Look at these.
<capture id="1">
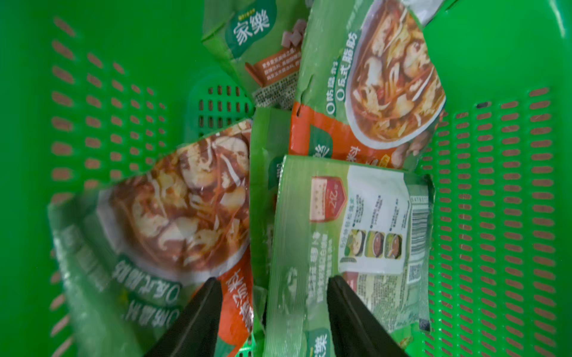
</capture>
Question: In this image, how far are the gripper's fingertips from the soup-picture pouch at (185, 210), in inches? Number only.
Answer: 2.3

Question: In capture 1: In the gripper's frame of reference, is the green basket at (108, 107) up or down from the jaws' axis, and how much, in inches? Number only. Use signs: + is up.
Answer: 2.9

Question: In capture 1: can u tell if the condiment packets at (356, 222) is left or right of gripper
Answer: right

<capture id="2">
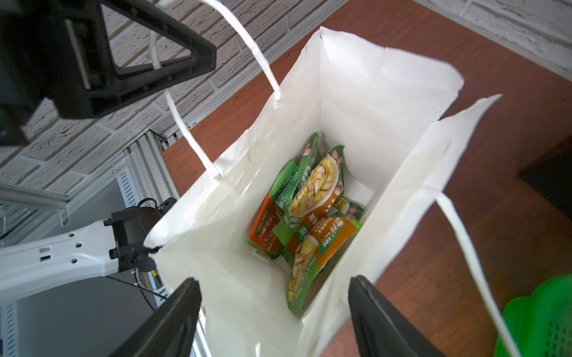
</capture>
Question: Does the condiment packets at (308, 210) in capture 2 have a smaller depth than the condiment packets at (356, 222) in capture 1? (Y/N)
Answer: N

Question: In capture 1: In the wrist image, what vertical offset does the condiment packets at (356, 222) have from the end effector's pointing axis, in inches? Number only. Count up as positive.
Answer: 0.3

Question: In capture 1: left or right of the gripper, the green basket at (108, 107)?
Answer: left

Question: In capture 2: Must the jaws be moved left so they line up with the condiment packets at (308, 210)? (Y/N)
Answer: N

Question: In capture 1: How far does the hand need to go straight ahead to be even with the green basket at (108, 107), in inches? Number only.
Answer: 0.9

